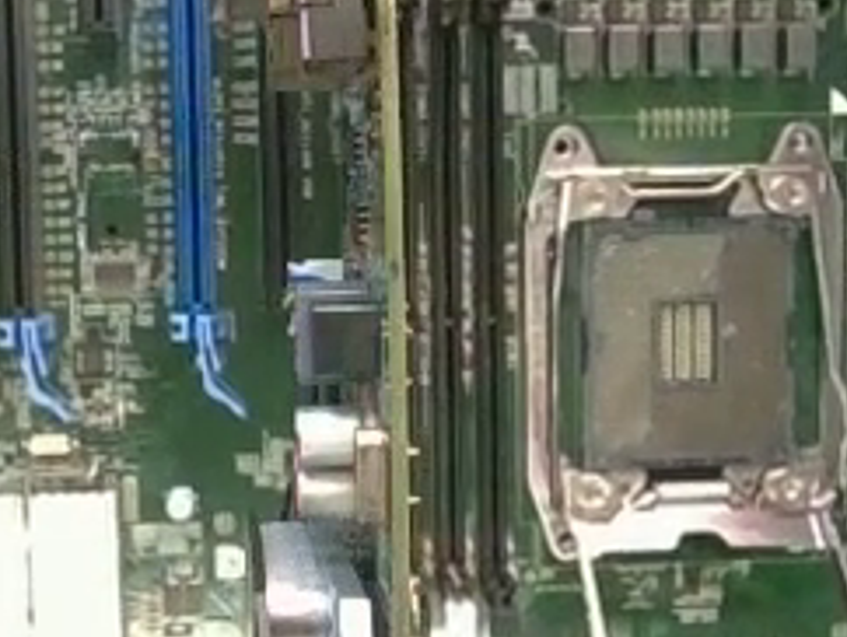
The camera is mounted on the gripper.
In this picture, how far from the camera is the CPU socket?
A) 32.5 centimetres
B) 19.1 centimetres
A) 32.5 centimetres
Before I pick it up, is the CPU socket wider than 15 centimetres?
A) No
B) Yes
A) No
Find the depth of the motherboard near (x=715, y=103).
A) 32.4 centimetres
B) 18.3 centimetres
A) 32.4 centimetres
